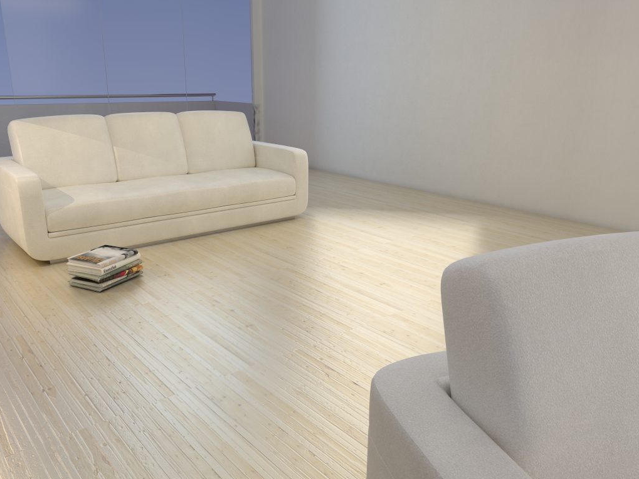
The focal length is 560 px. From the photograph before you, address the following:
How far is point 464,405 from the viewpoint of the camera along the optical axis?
0.98 meters

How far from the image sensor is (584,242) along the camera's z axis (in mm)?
972

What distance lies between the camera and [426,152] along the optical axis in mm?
5730

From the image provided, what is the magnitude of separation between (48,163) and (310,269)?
6.50 ft

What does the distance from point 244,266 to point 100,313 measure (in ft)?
3.14

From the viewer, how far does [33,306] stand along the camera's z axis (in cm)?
283

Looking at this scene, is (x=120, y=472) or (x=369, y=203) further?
(x=369, y=203)

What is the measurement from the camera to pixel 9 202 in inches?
136

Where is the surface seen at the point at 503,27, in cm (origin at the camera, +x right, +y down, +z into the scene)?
(160, -184, 484)

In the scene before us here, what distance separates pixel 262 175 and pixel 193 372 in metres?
2.42

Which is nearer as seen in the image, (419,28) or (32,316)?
(32,316)

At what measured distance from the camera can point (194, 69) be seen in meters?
7.09

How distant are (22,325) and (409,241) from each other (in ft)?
8.23

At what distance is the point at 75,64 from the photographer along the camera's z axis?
6192mm

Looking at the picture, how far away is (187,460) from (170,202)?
2416 millimetres

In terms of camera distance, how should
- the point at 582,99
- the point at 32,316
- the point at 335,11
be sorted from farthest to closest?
the point at 335,11 → the point at 582,99 → the point at 32,316

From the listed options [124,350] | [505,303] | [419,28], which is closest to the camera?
[505,303]

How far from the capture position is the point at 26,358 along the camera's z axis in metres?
2.30

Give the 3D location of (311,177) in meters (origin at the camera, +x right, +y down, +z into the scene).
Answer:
(-0.10, -0.74, 6.59)

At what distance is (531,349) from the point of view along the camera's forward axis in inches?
34.5

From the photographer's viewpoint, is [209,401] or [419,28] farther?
[419,28]

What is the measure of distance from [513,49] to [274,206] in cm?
249

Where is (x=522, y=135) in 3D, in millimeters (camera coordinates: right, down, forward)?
(1776, -916, 4880)
